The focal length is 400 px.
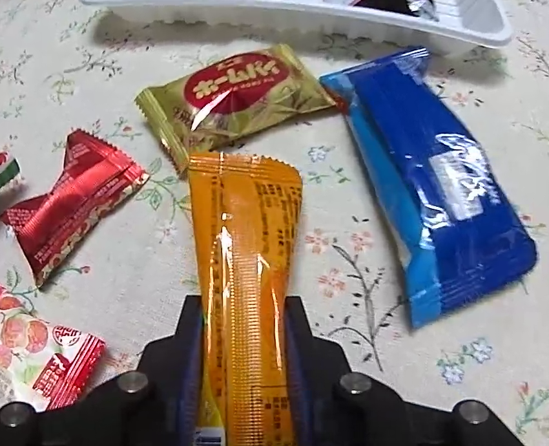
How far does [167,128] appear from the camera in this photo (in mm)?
169

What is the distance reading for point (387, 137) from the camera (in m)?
0.146

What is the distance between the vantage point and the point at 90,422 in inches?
2.46

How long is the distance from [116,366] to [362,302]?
0.093 metres

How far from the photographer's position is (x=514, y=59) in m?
0.207

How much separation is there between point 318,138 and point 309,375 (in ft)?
0.397

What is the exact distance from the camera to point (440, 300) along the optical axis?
0.129 m

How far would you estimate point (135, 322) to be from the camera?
0.140 meters

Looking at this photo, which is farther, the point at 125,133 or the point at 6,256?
the point at 125,133

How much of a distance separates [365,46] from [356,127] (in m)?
0.079

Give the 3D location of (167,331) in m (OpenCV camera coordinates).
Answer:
(-0.039, 0.040, 0.138)

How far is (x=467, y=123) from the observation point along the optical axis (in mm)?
181

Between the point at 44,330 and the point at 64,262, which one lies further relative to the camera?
the point at 64,262

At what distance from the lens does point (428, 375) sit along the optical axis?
0.126 m

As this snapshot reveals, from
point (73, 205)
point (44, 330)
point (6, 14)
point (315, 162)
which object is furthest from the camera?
point (6, 14)

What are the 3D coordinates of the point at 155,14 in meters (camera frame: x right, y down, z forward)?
(-0.074, -0.133, 0.220)

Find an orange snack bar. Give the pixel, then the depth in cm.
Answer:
(247, 309), 11.0 cm
